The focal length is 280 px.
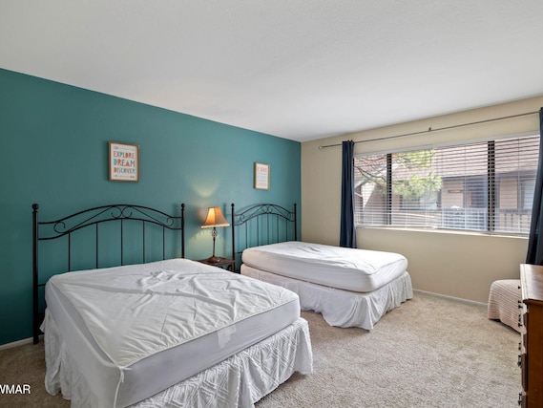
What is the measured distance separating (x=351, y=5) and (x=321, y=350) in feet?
8.51

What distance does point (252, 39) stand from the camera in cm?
198

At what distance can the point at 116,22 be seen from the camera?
1.75 meters

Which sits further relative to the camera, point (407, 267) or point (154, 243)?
point (407, 267)

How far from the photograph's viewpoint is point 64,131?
2615mm

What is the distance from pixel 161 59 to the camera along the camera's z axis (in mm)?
2225

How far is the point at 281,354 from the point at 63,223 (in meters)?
2.38

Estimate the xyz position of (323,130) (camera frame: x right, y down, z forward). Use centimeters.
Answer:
(84, -119, 453)

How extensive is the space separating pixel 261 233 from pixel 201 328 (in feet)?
10.3

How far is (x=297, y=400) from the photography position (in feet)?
5.95

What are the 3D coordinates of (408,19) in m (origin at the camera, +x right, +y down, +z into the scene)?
(0.87, -1.17, 1.81)

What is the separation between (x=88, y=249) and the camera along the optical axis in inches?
109

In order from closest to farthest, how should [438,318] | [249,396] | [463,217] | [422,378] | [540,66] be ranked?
[249,396]
[422,378]
[540,66]
[438,318]
[463,217]

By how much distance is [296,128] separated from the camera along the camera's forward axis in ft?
14.5

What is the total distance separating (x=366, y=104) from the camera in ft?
11.0

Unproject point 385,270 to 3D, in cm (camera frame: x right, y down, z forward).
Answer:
(128, 76, 320)

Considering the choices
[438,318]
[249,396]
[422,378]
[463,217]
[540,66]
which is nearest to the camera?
[249,396]

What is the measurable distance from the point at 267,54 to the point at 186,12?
2.31 ft

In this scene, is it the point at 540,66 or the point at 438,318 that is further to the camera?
the point at 438,318

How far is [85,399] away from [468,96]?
13.7 ft

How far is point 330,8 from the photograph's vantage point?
5.52ft

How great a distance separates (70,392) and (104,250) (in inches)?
57.8

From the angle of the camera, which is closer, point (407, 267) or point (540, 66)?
point (540, 66)
